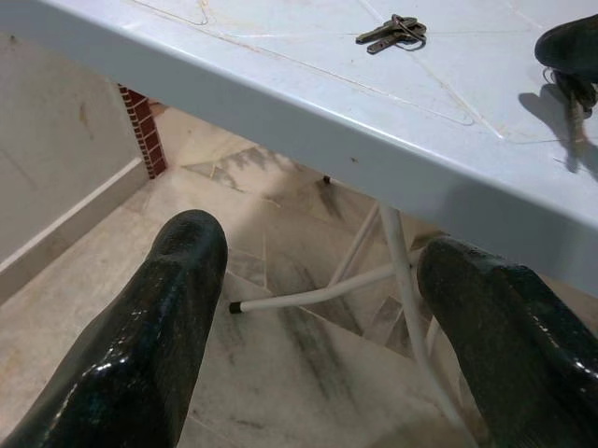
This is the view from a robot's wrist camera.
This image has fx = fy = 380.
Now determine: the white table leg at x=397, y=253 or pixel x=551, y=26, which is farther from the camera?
white table leg at x=397, y=253
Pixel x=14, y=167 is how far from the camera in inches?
31.4
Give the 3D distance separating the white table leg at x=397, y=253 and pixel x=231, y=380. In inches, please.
19.9
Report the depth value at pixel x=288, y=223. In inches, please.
41.6
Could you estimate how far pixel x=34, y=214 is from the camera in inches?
34.3
